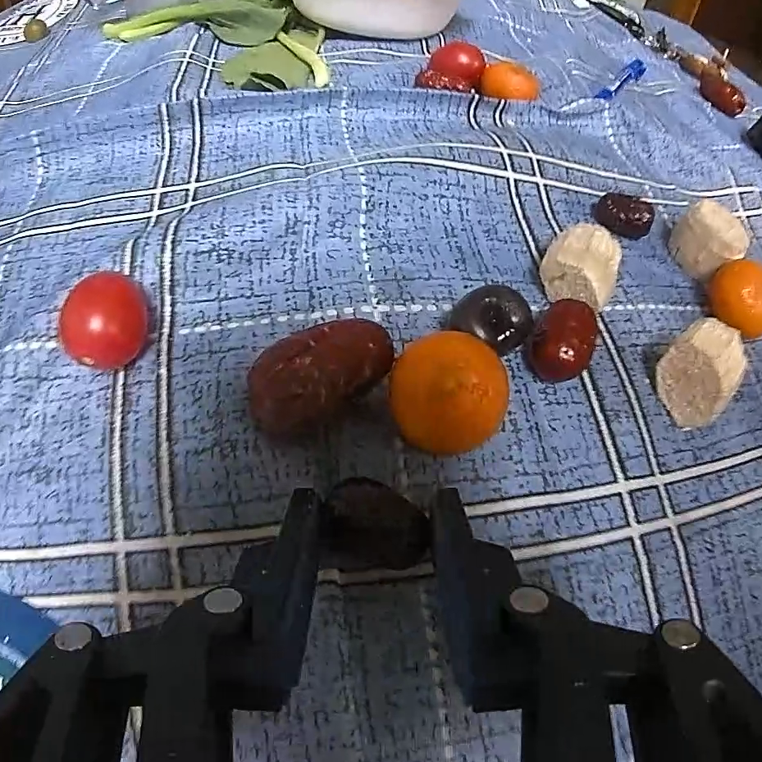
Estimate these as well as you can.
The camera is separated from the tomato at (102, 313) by 5.3 inches.
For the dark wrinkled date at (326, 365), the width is 0.9 inches.
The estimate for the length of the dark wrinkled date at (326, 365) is 1.7 inches.
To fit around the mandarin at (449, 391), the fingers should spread 1.3 inches.
